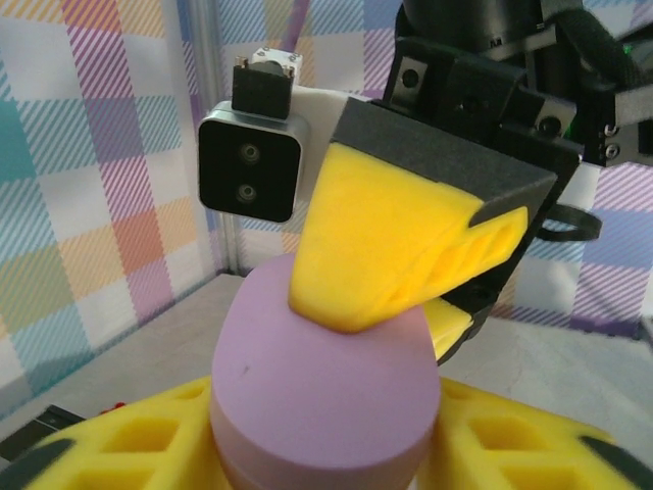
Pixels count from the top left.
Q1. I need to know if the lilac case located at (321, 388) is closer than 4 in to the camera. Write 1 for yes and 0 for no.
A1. 1

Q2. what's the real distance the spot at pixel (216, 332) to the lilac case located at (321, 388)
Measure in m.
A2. about 0.579 m

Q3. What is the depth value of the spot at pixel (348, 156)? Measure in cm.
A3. about 8.1 cm

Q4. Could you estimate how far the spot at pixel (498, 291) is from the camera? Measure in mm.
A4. about 137 mm

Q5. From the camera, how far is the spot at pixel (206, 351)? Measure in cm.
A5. about 56.4 cm

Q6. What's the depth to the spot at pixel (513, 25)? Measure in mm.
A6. about 165 mm

